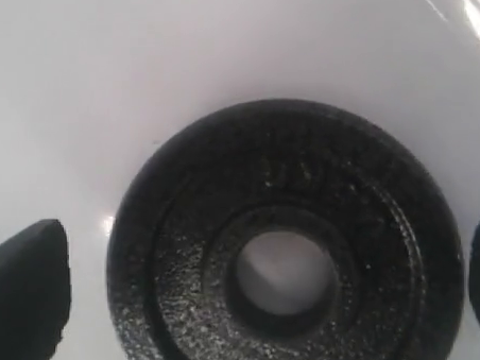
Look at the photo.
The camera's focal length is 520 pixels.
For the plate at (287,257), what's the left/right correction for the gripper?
0.5cm to the right

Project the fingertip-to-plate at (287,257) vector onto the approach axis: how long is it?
approx. 2.3cm

